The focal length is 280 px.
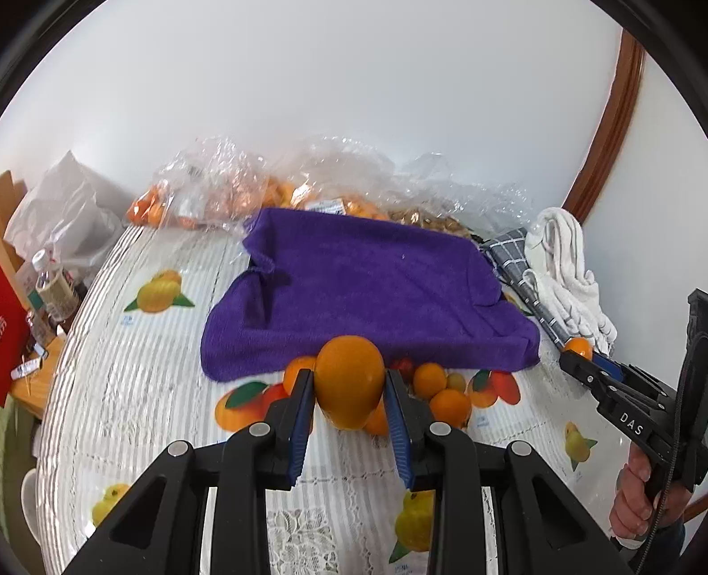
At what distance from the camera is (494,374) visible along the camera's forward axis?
28.3 centimetres

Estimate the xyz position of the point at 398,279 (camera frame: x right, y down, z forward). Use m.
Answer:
(0.058, -0.010, 0.353)

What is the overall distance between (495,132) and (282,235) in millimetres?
459

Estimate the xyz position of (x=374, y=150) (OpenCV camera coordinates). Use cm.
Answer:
(3.3, -22.0, 40.1)

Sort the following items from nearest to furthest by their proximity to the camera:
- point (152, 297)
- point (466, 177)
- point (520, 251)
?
point (152, 297) < point (520, 251) < point (466, 177)

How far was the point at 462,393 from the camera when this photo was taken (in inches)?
9.40

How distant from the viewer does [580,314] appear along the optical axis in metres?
0.333

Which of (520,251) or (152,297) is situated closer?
(152,297)

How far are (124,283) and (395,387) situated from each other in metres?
0.327

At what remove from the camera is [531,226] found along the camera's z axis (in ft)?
1.506

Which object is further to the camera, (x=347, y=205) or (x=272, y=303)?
(x=347, y=205)

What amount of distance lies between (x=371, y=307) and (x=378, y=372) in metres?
0.193

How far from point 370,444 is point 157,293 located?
0.269 meters

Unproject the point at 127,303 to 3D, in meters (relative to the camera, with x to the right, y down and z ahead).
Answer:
(-0.251, 0.013, 0.227)

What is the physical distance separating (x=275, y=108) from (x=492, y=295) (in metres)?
0.440

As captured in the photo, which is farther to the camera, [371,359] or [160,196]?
[160,196]

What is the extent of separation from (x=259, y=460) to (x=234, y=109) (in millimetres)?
478

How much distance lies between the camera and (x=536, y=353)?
1.022 ft

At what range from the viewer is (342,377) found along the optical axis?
106mm

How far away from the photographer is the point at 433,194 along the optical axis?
431mm

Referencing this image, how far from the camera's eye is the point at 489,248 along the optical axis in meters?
0.450

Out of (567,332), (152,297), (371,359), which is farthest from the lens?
(567,332)

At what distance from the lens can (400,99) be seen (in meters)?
0.383
